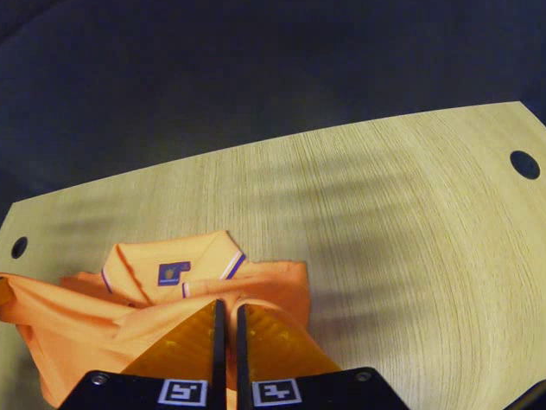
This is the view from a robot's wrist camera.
camera to the point at <149, 129> distance pls
[1] 31.7 cm
[2] 17.2 cm
[3] 9.3 cm
=> 1
Is the point at <297, 176> out past 10 cm from the camera?
[1] Yes
[2] No
=> 1
In this picture, how far from the camera is the point at <296, 348>?
[1] 9.9 cm
[2] 7.0 cm
=> 1
